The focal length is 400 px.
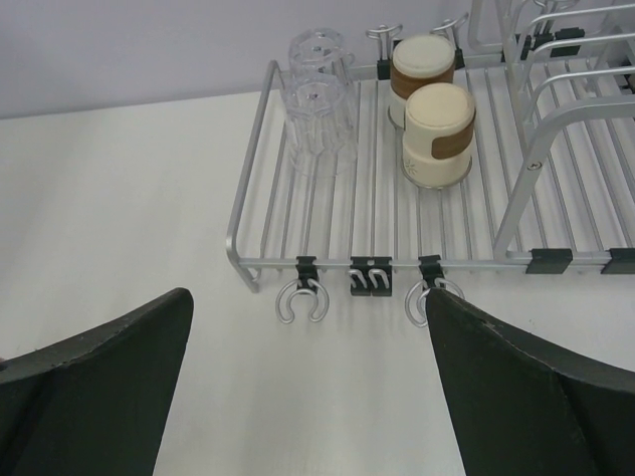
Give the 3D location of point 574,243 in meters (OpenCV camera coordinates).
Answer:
(0.266, 0.006, 0.404)

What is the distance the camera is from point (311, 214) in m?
0.493

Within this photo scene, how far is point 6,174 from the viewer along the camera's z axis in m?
0.655

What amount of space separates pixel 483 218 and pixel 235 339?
309 millimetres

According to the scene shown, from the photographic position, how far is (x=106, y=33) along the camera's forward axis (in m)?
0.579

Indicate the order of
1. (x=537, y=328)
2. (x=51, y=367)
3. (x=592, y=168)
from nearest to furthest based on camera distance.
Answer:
1. (x=51, y=367)
2. (x=537, y=328)
3. (x=592, y=168)

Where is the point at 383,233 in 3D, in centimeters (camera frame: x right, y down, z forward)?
(7.7, -0.5, 46.0)

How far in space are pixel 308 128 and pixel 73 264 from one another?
370mm

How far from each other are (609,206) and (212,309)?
1.493 feet

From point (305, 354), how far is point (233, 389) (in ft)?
0.267

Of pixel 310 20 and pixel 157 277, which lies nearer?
pixel 157 277

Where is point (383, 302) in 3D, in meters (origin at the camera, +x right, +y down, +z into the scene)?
(0.070, 0.069, 0.417)

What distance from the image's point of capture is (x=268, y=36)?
56.0 centimetres

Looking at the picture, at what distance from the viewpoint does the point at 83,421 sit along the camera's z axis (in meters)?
0.082

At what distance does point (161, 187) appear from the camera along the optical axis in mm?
568

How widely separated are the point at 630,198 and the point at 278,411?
17.20 inches

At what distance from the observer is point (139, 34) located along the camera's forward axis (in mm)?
575

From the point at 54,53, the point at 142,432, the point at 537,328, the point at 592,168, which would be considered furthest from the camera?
the point at 54,53

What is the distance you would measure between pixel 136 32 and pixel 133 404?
0.621 m

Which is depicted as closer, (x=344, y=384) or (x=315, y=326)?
(x=344, y=384)

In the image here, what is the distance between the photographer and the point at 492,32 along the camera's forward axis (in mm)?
478

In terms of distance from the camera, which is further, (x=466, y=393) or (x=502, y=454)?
(x=466, y=393)

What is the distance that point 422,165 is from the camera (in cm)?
40.6
